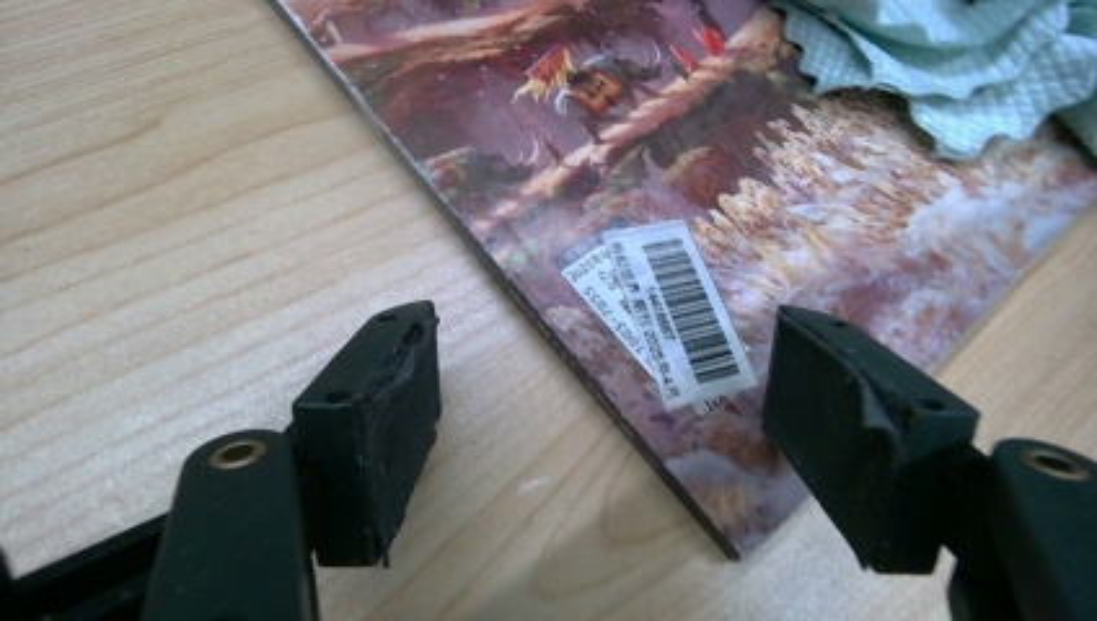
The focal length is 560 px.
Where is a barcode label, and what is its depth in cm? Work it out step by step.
Position in the image: (673, 316)
Edge pixels: (649, 229), (710, 397)
Apparent span = √((710 − 649)² + (397 − 229)²) = 179 px
Actual span ≈ 3.8 cm
Distance = focal length × actual span ÷ apparent span = 560 × 3.8 ÷ 179 = 11.9 cm
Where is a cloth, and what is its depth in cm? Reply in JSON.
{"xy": [958, 65], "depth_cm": 14.6}
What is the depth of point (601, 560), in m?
0.10
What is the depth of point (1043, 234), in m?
0.13
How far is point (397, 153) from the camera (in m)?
0.13
